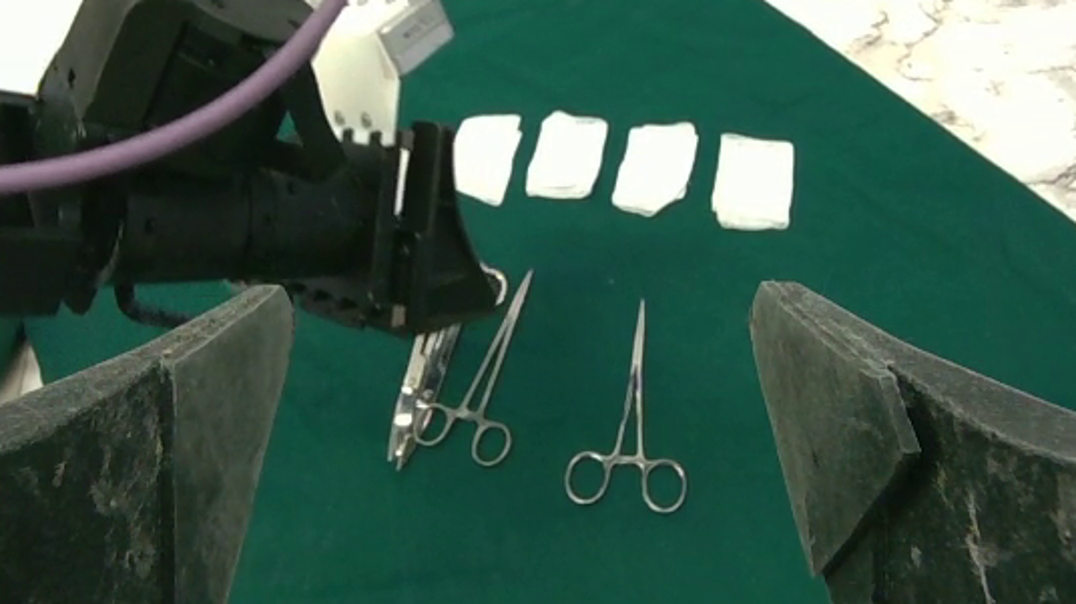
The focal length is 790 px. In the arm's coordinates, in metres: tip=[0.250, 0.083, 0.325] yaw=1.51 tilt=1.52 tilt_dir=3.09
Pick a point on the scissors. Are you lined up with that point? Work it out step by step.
Scissors: at (617, 458)
Where the gripper would land if it went straight down: (654, 599)
Gap right in the image ≈ -0.014 m
Gap up in the image ≈ 0.071 m
Image right, in the arm's axes = (cos(yaw), sin(yaw)) = (cos(1.51), sin(1.51)) = (0.061, 0.998)
Image up, in the arm's axes = (-sin(yaw), cos(yaw)) = (-0.998, 0.061)
Move = gap right × image right + gap up × image up = -0.014 × (0.061, 0.998) + 0.071 × (-0.998, 0.061) = (-0.072, -0.010) m
New position = tip + move = (0.250, 0.083) + (-0.072, -0.010) = (0.178, 0.073) m
Length of the move = √((-0.072)² + (-0.010)²) = 0.073 m
Lined up (within 0.02 m)? 0.073 ≥ 0.02, so no
